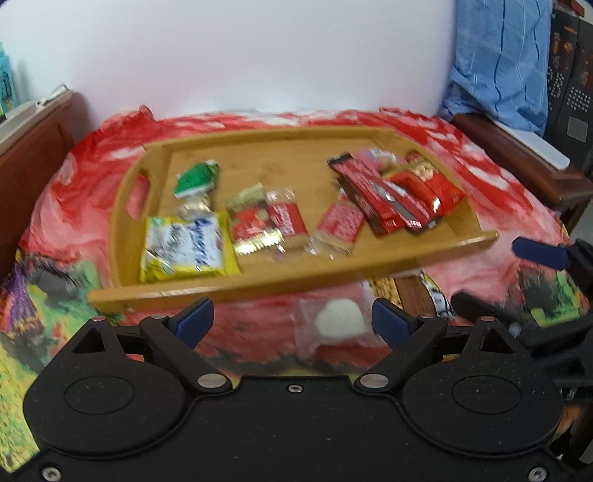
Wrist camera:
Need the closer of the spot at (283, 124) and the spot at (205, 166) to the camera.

the spot at (205, 166)

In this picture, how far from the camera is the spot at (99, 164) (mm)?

363 mm

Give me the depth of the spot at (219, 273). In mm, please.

190 mm

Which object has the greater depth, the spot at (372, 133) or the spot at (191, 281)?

the spot at (372, 133)

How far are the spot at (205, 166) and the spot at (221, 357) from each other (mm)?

189 mm

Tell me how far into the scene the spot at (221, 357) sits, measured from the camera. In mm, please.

170 mm

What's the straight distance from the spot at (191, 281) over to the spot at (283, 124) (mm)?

366 mm

